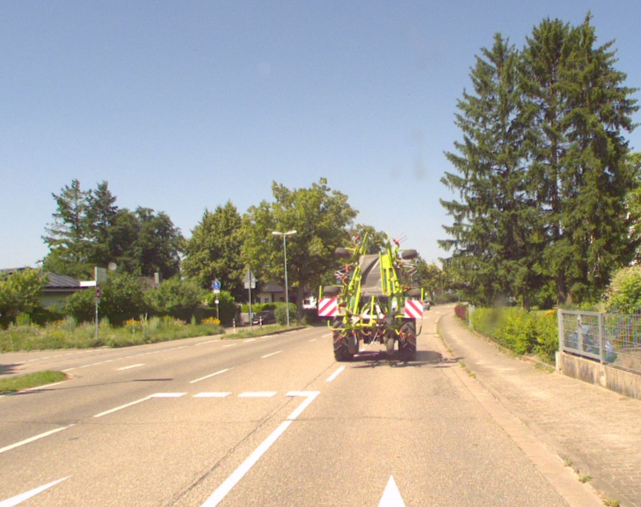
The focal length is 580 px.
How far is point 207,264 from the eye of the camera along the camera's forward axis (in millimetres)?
59646

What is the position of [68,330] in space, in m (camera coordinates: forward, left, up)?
(29.74, 12.10, -3.82)

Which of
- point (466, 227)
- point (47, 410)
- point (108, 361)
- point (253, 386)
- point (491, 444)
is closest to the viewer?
point (491, 444)

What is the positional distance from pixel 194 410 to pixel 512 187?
31.3 meters

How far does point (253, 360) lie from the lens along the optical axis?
17.6 meters

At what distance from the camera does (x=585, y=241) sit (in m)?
33.6

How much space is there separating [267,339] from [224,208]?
3484cm

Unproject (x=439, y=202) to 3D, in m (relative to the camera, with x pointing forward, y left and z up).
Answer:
(39.57, -8.27, 3.36)

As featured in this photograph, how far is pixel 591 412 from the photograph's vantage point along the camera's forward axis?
24.3 feet

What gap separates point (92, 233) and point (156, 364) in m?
69.8

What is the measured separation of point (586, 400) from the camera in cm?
844

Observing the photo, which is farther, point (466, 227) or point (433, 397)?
point (466, 227)

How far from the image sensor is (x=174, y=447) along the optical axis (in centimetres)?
664

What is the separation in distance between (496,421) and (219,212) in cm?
5760

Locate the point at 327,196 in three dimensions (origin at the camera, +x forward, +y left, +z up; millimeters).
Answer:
(45508, -819, 4206)

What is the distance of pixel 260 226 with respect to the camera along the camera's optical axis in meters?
41.7

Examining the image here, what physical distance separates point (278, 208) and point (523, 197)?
18156 millimetres

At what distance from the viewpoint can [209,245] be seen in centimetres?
5953

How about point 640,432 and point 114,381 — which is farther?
point 114,381

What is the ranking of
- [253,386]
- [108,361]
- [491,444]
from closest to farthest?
[491,444] → [253,386] → [108,361]

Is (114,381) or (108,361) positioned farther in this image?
(108,361)

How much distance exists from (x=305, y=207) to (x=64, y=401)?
111 ft

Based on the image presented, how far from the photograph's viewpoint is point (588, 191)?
3337cm
